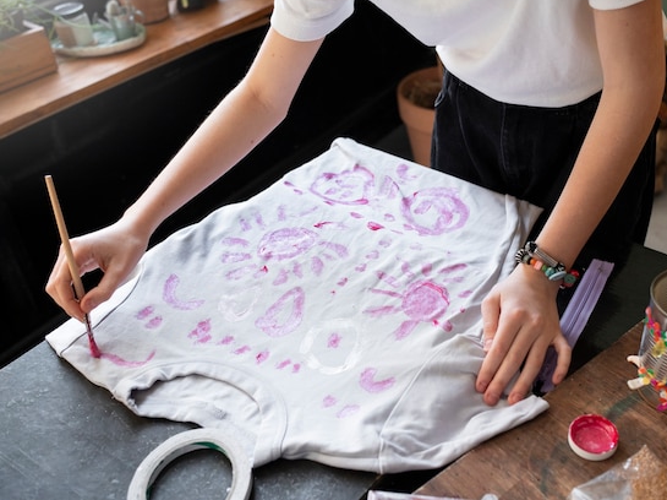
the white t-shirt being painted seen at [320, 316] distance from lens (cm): 106.2
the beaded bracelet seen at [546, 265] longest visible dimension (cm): 5.8
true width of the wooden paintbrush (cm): 0.7
